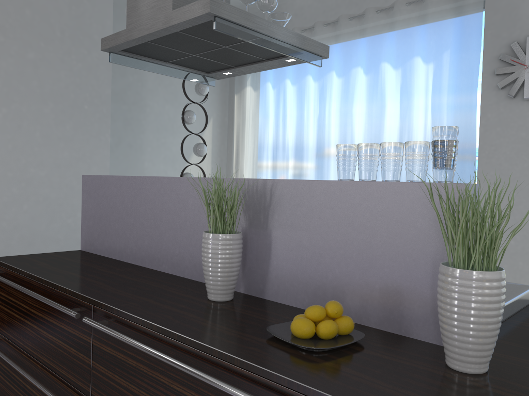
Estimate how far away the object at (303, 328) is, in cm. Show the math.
Edges: (290, 328), (315, 328)
Physical size ≈ 6.8 cm
Apparent size = 315 - 290 = 25 px
Focal length ≈ 460 px
Distance = focal length × physical size / apparent size = 460 × 6.8 / 25 = 125.1 cm
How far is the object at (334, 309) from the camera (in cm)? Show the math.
Edges: (325, 309), (343, 309)
Physical size ≈ 5.1 cm
Apparent size = 343 - 325 = 18 px
Distance = focal length × physical size / apparent size = 460 × 5.1 / 18 = 130.3 cm
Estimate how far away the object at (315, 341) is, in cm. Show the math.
Edges: (266, 328), (360, 339)
Physical size ≈ 26.6 cm
Apparent size = √((360 - 266)² + (339 - 328)²) = 95 px
Distance = focal length × physical size / apparent size = 460 × 26.6 / 95 = 128.8 cm
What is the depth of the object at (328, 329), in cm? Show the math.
Edges: (315, 329), (338, 329)
Physical size ≈ 6.2 cm
Apparent size = 338 - 315 = 23 px
Distance = focal length × physical size / apparent size = 460 × 6.2 / 23 = 124.0 cm
